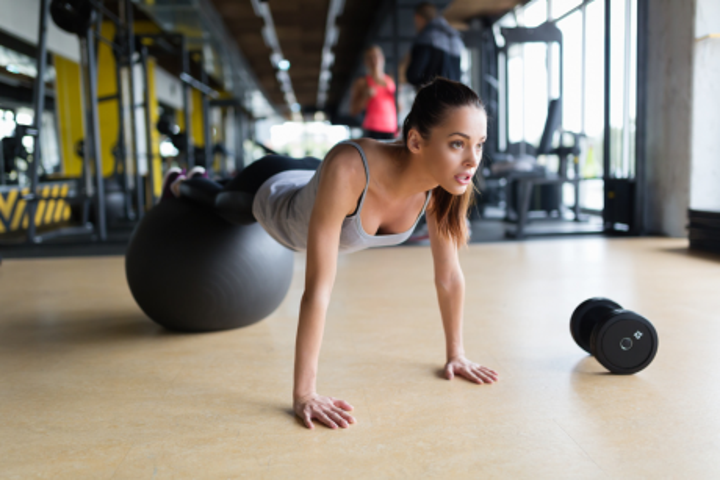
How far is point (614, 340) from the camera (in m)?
1.538
